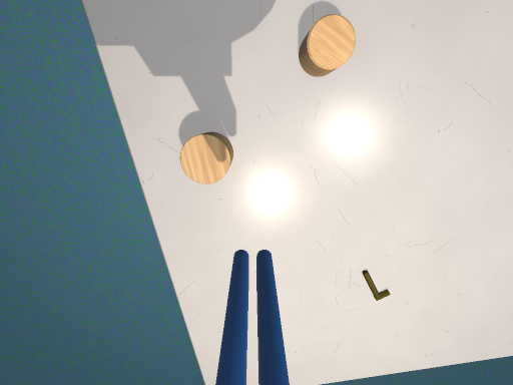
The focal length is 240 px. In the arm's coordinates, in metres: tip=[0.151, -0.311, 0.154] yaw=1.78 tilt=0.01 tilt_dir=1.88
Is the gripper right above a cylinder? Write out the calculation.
Cylinder: at (206, 157)
Where the gripper would land: (251, 185)
Offset right in the image ~ -0.035 m
Offset up in the image ~ 0.035 m
Image right, in the arm's axes = (cos(yaw), sin(yaw)) = (cos(1.78), sin(1.78)) = (-0.208, 0.978)
Image up, in the arm's axes = (-sin(yaw), cos(yaw)) = (-0.978, -0.208)
Move = offset right * image right + offset up * image up = -0.035 * (-0.208, 0.978) + 0.035 * (-0.978, -0.208) = (-0.027, -0.042) m
Target = tip + move = (0.151, -0.311) + (-0.027, -0.042) = (0.124, -0.353) m
Length of the move = sqrt((-0.027)**2 + (-0.042)**2) = 0.050 m
Lined up (within 0.02 m)? 0.050 >= 0.02, so no
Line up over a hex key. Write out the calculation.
Hex key: at (373, 287)
Where the gripper would land: (251, 185)
Offset right in the image ~ 0.143 m
Offset up in the image ~ -0.122 m
Image right, in the arm's axes = (cos(yaw), sin(yaw)) = (cos(1.78), sin(1.78)) = (-0.208, 0.978)
Image up, in the arm's axes = (-sin(yaw), cos(yaw)) = (-0.978, -0.208)
Move = offset right * image right + offset up * image up = 0.143 * (-0.208, 0.978) + (-0.122) * (-0.978, -0.208) = (0.090, 0.165) m
Target = tip + move = (0.151, -0.311) + (0.090, 0.165) = (0.241, -0.146) m
Length of the move = sqrt(0.090**2 + 0.165**2) = 0.188 m
Already lined up (within 0.02 m)? 0.188 >= 0.02, so no
